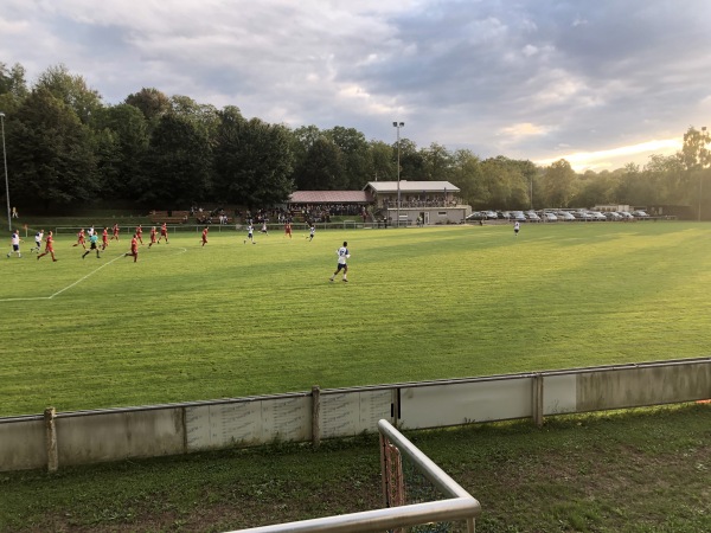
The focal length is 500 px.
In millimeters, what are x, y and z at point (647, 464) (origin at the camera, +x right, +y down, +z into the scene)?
(3777, 2567, 6523)

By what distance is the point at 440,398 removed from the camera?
23.9 feet

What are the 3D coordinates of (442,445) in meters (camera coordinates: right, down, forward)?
(1.21, 2.50, 7.02)

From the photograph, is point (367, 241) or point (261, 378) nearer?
point (261, 378)

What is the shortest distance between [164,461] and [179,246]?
31.8 metres

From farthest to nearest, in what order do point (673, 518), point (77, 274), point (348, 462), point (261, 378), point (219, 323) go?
point (77, 274)
point (219, 323)
point (261, 378)
point (348, 462)
point (673, 518)

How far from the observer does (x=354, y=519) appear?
196cm

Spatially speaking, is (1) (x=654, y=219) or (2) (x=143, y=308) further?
(1) (x=654, y=219)

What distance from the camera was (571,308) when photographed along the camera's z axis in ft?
49.8

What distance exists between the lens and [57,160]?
2365 inches

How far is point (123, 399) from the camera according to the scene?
27.9 ft

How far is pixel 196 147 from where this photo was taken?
70.9 metres

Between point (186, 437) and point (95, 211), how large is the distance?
67.7 meters

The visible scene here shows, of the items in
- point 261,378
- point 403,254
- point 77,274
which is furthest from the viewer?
point 403,254

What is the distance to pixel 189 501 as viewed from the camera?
5758 millimetres

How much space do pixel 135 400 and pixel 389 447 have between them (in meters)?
6.17

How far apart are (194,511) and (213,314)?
374 inches

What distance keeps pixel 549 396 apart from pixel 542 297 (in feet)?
32.0

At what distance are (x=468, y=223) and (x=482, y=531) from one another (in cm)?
7534

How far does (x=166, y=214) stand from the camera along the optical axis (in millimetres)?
65812

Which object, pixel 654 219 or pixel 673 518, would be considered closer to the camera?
pixel 673 518

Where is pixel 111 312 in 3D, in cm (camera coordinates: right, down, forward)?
(-723, 135, 1497)

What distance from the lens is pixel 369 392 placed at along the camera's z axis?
7.12 metres
